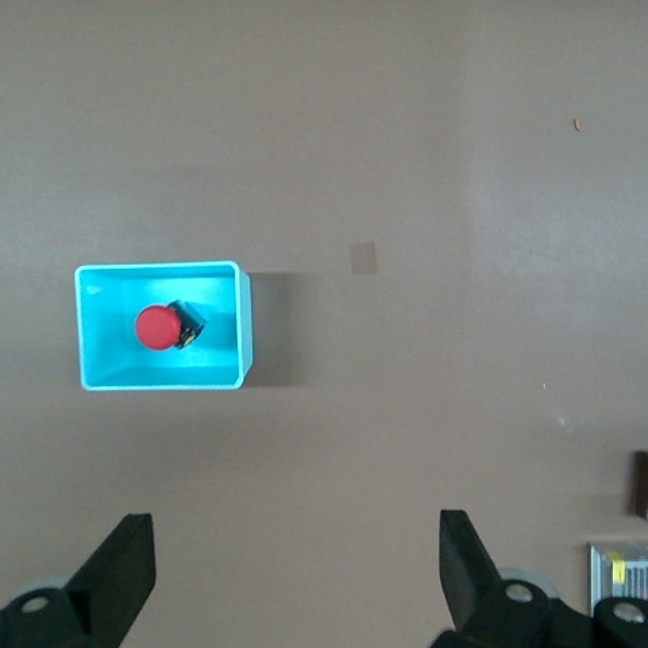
Compared with the jaws, is the box near (99, 365) on the left or the right? left
Compared with the jaws, is the button near (158, 328) on the left or the right? left
find the forward offset of the button near (158, 328) from the fingertips along the tool axis
[centimeters] Just the number. 27.5
